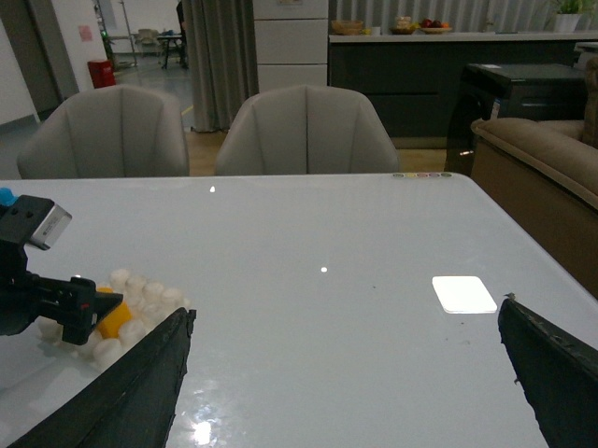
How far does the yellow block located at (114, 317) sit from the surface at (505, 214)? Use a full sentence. A string stretched from the surface at (505, 214) to the yellow block located at (114, 317) would measure 68.0 cm.
